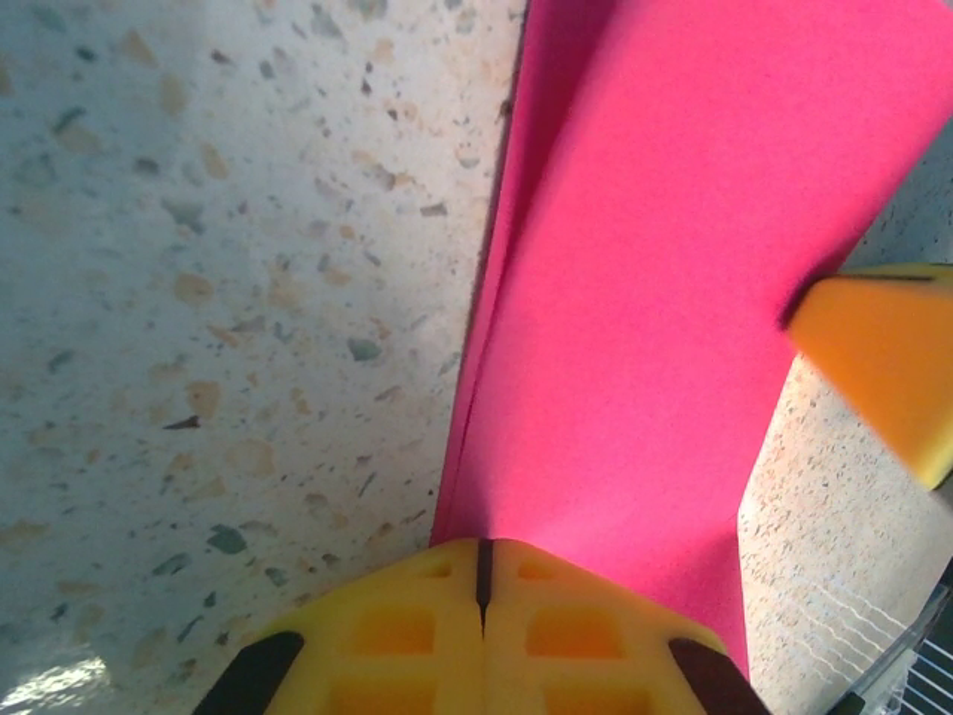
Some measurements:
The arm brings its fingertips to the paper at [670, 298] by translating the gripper 3 cm right, 4 cm up and 2 cm forward.
